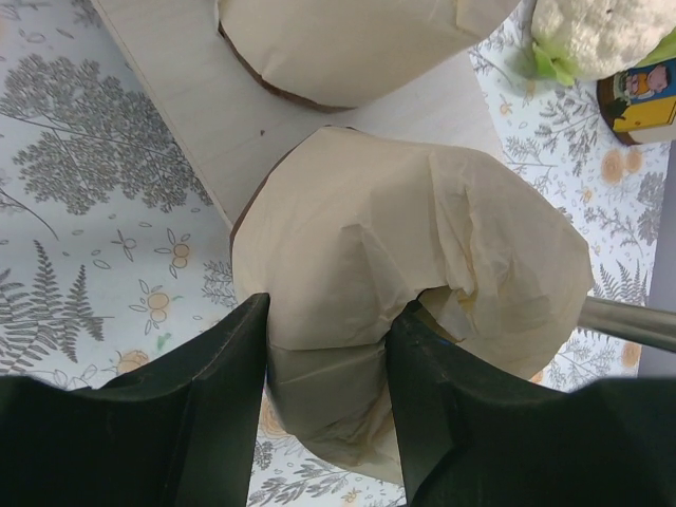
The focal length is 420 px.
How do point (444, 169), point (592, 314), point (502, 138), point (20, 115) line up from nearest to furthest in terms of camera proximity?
point (444, 169) < point (20, 115) < point (592, 314) < point (502, 138)

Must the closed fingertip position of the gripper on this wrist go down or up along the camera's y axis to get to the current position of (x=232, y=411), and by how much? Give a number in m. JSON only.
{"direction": "down", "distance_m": 0.018}

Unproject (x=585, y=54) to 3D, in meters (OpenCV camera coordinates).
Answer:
(0.221, -0.175, 0.354)

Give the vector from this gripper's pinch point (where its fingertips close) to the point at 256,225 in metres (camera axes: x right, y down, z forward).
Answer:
(-0.027, -0.030, 0.013)

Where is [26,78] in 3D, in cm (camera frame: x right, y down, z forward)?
(-17.1, -10.1, 23.0)

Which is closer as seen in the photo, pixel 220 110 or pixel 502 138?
pixel 220 110

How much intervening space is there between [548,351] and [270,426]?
234 millimetres

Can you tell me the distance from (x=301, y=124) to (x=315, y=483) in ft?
0.929

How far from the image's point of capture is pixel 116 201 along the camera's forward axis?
10.09 inches

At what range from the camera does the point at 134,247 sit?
26.4 cm

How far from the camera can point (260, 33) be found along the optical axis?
0.576 ft

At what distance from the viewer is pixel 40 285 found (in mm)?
244

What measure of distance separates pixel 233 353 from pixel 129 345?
8.15 inches

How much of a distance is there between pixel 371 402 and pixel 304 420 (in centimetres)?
2.1

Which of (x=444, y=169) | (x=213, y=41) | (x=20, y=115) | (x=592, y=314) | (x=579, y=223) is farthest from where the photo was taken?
(x=579, y=223)

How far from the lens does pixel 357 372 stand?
0.122m

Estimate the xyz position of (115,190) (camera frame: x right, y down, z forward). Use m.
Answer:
(-0.133, -0.041, 0.255)

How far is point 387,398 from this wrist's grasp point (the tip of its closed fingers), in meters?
0.039

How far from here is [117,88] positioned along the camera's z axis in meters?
0.250

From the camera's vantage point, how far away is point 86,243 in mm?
252

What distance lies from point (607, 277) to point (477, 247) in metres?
0.463

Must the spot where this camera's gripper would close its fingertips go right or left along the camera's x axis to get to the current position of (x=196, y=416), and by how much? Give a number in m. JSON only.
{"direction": "left", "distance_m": 0.021}

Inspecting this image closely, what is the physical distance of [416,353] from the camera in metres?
0.095

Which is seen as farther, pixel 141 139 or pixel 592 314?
pixel 592 314

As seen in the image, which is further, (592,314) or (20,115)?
(592,314)

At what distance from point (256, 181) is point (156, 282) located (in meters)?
0.104

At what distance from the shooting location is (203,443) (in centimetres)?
7.4
